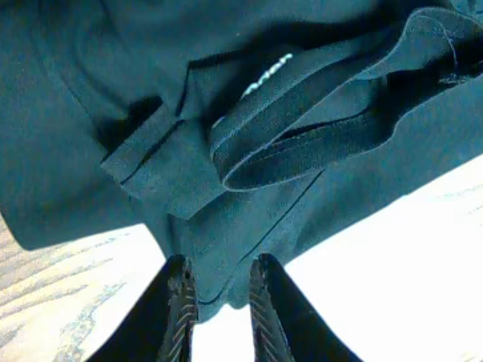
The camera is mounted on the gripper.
**By how much should the gripper move forward to bring its tips level with the black fabric @ x=224, y=55? Answer in centimetres. Answer in JSON.**
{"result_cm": 13.4}

**What two moves in the plane perpendicular to the gripper's axis would put the TCP in line with the black fabric @ x=224, y=55? Answer in centimetres. Answer in JSON. Positive means left and down.**
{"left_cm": -0.1, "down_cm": -0.8}

